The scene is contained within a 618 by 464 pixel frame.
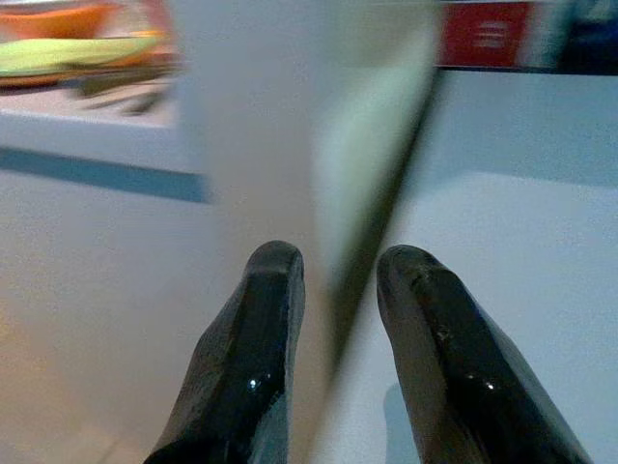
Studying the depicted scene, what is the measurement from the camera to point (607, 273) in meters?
0.21

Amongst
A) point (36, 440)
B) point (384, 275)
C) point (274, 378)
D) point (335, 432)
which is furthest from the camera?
point (36, 440)

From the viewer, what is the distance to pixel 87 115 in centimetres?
31.3

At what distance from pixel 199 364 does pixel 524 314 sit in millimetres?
181

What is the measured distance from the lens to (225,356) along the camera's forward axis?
2.41 inches

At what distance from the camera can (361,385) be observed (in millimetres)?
159

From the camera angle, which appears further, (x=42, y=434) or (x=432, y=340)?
(x=42, y=434)

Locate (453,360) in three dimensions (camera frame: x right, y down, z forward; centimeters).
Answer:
(2.2, 2.1, 6.0)

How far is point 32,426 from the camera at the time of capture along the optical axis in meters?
0.92

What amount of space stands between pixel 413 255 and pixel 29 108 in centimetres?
39.2

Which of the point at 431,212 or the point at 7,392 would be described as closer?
the point at 431,212

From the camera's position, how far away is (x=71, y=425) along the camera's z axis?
90.0 centimetres

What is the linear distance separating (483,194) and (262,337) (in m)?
0.26

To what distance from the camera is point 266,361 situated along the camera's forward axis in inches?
2.37

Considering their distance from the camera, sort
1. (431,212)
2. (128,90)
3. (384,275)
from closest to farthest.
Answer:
(384,275), (431,212), (128,90)

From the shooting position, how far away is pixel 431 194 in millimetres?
283

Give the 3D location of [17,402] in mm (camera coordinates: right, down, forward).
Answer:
(-704, 424, 937)

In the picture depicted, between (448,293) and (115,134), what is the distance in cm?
30.6

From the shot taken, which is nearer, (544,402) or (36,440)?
(544,402)

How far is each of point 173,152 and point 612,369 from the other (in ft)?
0.92

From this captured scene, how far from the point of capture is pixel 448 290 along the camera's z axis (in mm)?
73

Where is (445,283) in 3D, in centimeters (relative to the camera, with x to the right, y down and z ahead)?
(2.6, 1.1, 7.5)

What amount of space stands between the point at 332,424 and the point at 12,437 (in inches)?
43.53
